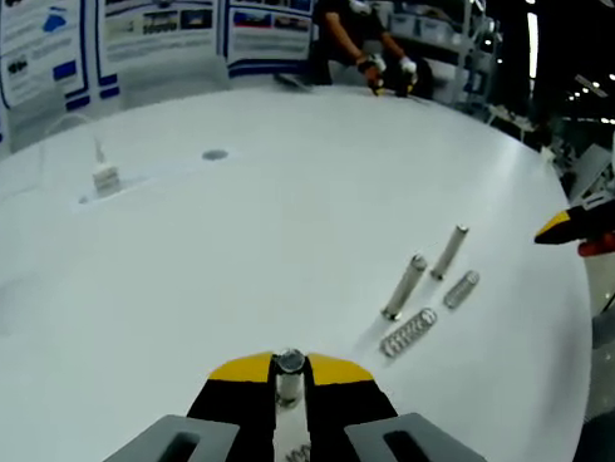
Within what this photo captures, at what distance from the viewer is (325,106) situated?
76.4 cm

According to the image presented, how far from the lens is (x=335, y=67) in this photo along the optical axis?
1.239 meters

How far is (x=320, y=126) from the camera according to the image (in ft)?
1.855

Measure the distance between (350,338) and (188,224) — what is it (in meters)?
0.188

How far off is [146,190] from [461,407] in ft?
1.291

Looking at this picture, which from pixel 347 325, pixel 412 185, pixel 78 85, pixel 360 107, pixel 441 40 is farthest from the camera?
pixel 441 40

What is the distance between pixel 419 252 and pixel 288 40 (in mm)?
2535

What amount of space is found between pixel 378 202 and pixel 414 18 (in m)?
2.562

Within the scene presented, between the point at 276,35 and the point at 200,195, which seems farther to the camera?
the point at 276,35

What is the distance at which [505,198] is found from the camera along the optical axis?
407mm

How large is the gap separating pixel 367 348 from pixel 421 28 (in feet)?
8.853

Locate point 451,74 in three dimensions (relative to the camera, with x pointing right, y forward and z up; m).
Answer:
(1.296, 1.798, 1.353)

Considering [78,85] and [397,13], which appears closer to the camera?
[78,85]

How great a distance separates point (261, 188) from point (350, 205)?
4.30 inches

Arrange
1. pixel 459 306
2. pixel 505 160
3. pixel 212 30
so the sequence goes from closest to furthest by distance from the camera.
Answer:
1. pixel 459 306
2. pixel 505 160
3. pixel 212 30

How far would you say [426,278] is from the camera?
23.0 centimetres

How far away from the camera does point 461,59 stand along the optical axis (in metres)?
1.537

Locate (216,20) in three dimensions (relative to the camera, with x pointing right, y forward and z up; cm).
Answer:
(-66.0, 149.6, 163.5)

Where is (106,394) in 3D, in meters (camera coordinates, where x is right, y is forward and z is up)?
(-0.125, 0.109, -0.106)

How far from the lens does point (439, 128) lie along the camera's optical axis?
2.549ft

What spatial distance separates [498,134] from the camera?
1.049m

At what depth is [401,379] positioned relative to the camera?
0.152 meters
